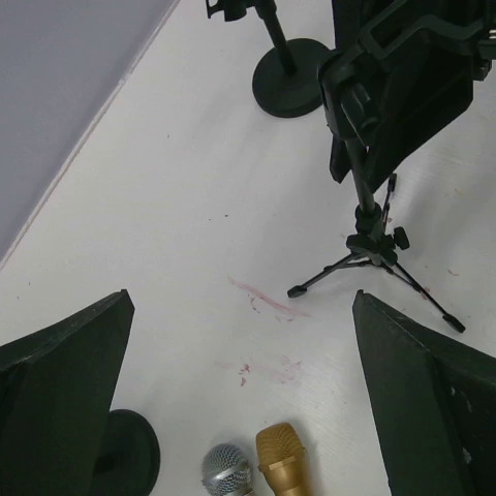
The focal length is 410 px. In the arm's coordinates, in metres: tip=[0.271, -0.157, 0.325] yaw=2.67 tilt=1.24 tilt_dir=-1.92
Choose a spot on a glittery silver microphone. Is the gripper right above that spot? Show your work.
Glittery silver microphone: pixel (225, 469)
Spot straight below the gripper: (347, 364)
Gap right in the image ≈ -0.118 m
Gap up in the image ≈ -0.099 m
Image right, in the arm's axes = (cos(yaw), sin(yaw)) = (cos(2.67), sin(2.67)) = (-0.891, 0.454)
Image up, in the arm's axes = (-sin(yaw), cos(yaw)) = (-0.454, -0.891)
Move = gap right × image right + gap up × image up = -0.118 × (-0.891, 0.454) + (-0.099) × (-0.454, -0.891) = (0.150, 0.035) m
New position = tip + move = (0.271, -0.157) + (0.150, 0.035) = (0.421, -0.122) m
Length of the move = √(0.150² + 0.035²) = 0.154 m
Lined up (within 0.02 m)? 0.154 ≥ 0.02, so no
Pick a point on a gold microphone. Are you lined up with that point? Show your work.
Gold microphone: pixel (282, 464)
Spot straight below the gripper: (347, 364)
Gap right in the image ≈ -0.061 m
Gap up in the image ≈ -0.092 m
Image right, in the arm's axes = (cos(yaw), sin(yaw)) = (cos(2.67), sin(2.67)) = (-0.891, 0.454)
Image up, in the arm's axes = (-sin(yaw), cos(yaw)) = (-0.454, -0.891)
Move = gap right × image right + gap up × image up = -0.061 × (-0.891, 0.454) + (-0.092) × (-0.454, -0.891) = (0.096, 0.054) m
New position = tip + move = (0.271, -0.157) + (0.096, 0.054) = (0.367, -0.103) m
Length of the move = √(0.096² + 0.054²) = 0.110 m
Lined up (within 0.02 m)? 0.110 ≥ 0.02, so no
